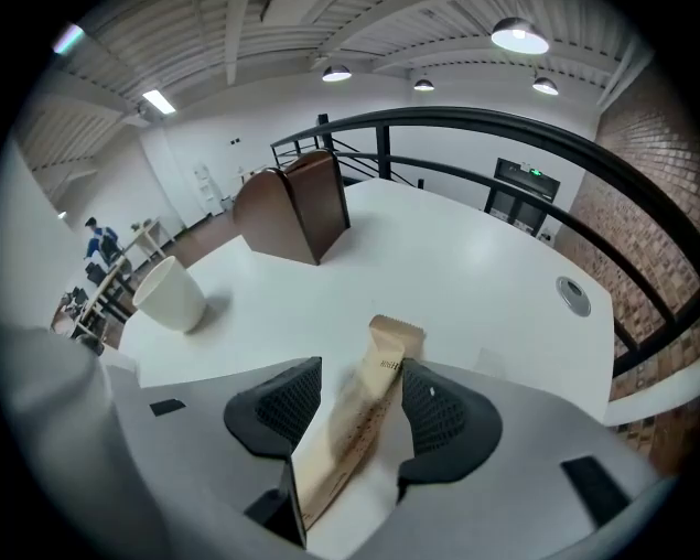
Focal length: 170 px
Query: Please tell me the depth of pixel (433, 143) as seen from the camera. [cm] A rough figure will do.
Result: About 377 centimetres.
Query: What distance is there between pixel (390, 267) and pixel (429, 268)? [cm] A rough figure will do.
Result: About 5 centimetres.
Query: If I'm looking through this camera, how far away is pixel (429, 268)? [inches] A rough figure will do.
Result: About 7 inches.
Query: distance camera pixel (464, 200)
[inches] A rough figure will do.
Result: About 162 inches.
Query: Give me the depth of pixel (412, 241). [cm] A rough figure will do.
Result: About 22 centimetres.
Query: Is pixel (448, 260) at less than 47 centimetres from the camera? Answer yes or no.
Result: Yes.
